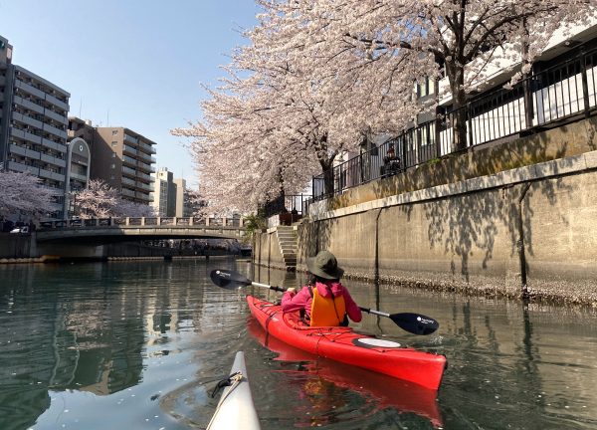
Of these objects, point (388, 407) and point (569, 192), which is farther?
point (569, 192)

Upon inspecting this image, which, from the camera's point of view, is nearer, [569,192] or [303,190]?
[569,192]

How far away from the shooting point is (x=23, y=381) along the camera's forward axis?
4016 millimetres

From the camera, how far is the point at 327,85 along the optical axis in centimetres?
1193

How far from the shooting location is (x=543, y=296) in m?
7.71

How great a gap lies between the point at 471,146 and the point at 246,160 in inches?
480

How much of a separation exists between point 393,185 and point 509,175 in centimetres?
445

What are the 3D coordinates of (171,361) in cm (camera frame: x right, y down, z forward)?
(-138, 160, 470)

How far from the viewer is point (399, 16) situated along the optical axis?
980cm

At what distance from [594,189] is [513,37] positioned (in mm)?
6262

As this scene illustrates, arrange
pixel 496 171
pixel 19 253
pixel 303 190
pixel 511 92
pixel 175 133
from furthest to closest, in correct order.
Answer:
1. pixel 19 253
2. pixel 303 190
3. pixel 175 133
4. pixel 511 92
5. pixel 496 171

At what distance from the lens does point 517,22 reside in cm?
1141

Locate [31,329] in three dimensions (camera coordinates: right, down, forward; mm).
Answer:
(-4150, 1785, 6688)

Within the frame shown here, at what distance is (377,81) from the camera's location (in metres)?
12.3

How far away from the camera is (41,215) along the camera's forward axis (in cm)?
4562

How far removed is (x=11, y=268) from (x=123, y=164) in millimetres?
54918

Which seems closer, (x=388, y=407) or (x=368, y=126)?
(x=388, y=407)

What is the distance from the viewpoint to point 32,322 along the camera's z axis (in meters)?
7.36

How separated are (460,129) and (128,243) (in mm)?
51126

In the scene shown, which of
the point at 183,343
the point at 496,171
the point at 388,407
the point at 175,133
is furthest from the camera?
the point at 175,133

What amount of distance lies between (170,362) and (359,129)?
1161 centimetres

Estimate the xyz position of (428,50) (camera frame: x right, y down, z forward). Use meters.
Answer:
(3.38, -4.29, 11.21)

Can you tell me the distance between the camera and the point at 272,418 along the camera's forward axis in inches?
120
